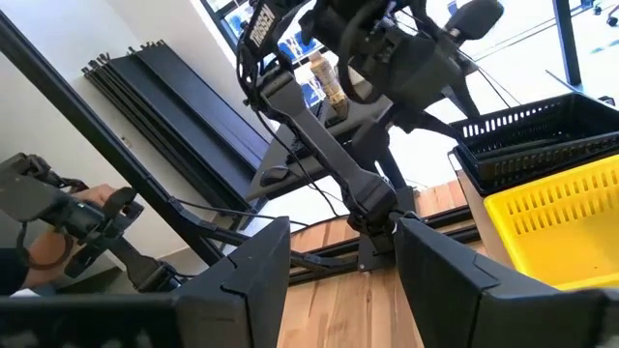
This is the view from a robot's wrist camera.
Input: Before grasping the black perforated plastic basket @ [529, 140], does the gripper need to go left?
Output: no
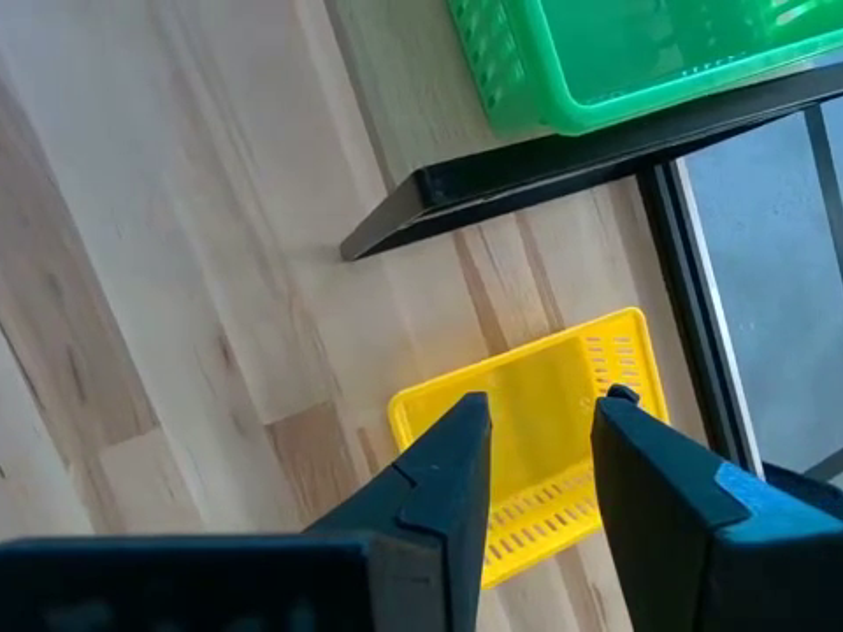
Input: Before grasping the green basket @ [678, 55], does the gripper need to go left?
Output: no
